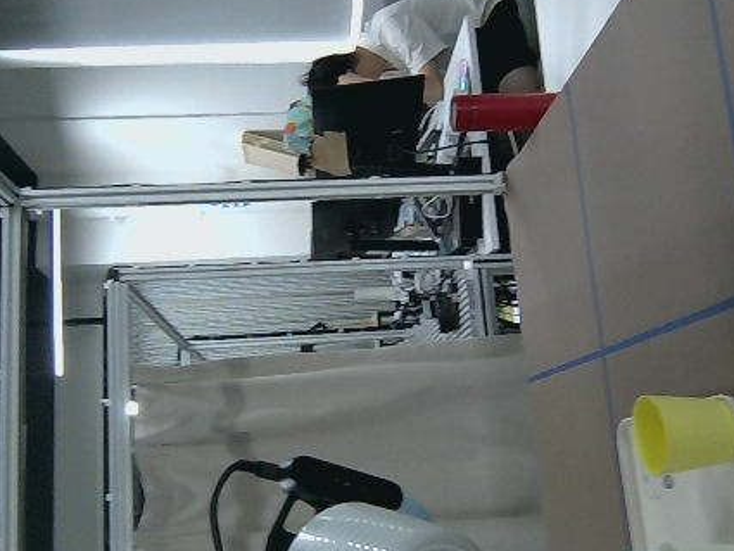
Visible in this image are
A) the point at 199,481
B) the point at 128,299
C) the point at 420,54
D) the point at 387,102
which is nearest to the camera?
the point at 199,481

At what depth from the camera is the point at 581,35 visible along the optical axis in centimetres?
138.0

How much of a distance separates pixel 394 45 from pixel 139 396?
153.9 centimetres

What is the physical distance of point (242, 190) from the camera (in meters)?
1.493

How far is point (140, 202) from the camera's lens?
1.483 meters

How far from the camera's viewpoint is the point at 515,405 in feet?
6.631

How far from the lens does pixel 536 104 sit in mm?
1395

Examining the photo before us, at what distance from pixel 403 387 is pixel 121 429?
2.307ft

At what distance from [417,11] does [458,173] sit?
2.966 ft

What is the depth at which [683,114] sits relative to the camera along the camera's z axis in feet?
2.689

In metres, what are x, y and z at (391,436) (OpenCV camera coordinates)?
(0.061, 0.403, 1.988)

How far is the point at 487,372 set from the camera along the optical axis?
6.685ft

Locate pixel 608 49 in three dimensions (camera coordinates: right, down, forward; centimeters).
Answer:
(30.5, -28.5, 101.1)

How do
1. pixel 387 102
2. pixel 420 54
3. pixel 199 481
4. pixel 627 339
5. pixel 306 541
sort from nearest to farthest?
1. pixel 306 541
2. pixel 627 339
3. pixel 199 481
4. pixel 387 102
5. pixel 420 54

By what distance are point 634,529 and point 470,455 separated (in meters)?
1.015

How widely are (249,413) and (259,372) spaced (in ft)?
0.350

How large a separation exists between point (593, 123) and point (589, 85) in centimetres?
5.1

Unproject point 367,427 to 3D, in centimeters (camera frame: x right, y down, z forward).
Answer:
(0.0, 38.1, 199.0)

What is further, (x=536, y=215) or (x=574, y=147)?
(x=536, y=215)

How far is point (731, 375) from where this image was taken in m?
0.747

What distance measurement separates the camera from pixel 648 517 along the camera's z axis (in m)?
0.949

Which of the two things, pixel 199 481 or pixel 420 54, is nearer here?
pixel 199 481

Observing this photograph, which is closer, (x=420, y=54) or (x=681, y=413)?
(x=681, y=413)
